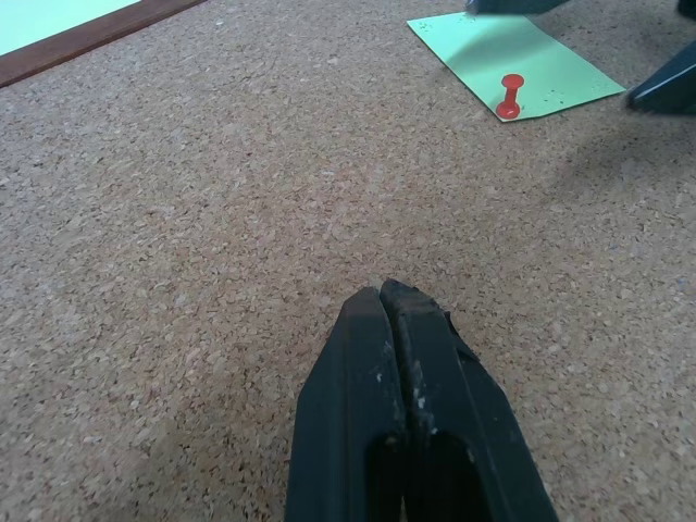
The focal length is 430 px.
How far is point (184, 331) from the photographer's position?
102 millimetres

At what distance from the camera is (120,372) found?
97 millimetres

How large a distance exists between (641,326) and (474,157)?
6.7 centimetres

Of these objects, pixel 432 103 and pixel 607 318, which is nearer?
pixel 607 318

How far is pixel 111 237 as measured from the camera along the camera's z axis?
0.388ft

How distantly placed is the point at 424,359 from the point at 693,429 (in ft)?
0.22

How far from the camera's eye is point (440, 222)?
121 mm

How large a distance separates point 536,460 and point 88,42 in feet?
0.70

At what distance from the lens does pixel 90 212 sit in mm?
123

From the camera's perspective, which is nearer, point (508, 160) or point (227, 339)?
point (227, 339)

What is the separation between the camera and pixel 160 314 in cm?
10.5

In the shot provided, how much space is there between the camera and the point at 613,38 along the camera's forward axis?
0.18 m

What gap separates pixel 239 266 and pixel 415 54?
116 mm

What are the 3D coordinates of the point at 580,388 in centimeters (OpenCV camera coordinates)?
(5.2, 2.8, 9.4)

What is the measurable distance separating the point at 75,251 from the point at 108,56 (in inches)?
3.90

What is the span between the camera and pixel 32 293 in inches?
4.26

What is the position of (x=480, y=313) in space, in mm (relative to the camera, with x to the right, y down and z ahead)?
(32, 12, 105)

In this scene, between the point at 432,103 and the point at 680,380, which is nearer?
the point at 680,380

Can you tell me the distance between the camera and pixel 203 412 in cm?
9.2

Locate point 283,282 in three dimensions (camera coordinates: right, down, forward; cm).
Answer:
(-1.6, 0.5, 11.0)

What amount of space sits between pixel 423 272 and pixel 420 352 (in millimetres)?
46
